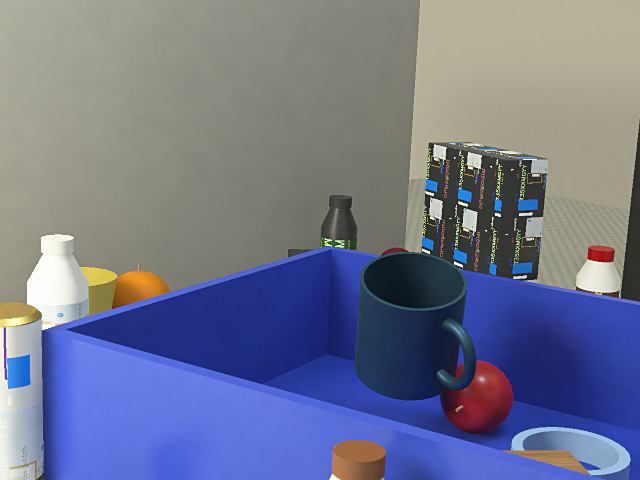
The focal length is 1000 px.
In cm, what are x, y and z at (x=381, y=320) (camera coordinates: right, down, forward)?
(5.0, 6.5, 81.6)

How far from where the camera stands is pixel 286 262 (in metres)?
1.00

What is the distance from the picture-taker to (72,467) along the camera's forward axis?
2.482 ft

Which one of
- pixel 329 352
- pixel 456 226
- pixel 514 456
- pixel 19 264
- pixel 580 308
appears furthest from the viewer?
pixel 456 226

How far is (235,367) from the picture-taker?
950mm

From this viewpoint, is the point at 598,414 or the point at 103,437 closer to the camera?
the point at 103,437

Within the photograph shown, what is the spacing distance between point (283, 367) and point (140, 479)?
0.32 meters

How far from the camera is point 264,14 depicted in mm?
1297

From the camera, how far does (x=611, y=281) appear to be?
1145mm

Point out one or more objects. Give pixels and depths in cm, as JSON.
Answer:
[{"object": "mug", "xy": [412, 336], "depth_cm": 81.3}]

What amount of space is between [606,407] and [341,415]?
15.93 inches

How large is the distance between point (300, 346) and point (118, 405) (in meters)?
0.35

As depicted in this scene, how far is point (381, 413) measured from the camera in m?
0.93

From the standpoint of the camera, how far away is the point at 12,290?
3.807ft

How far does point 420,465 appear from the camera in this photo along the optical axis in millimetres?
588

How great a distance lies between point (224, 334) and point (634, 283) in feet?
6.44

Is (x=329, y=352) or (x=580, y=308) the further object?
(x=329, y=352)

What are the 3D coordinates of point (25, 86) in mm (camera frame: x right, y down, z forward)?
(-329, -172, 1124)
